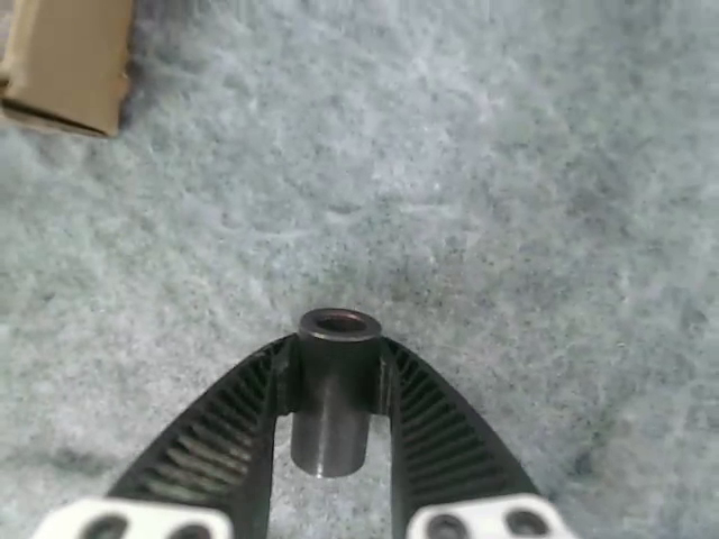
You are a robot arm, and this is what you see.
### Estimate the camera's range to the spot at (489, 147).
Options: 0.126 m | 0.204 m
0.126 m

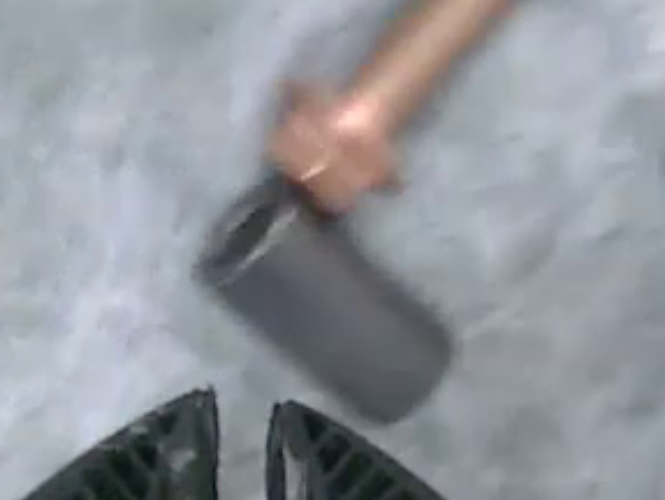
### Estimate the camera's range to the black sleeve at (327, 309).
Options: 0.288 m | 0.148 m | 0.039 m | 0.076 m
0.148 m

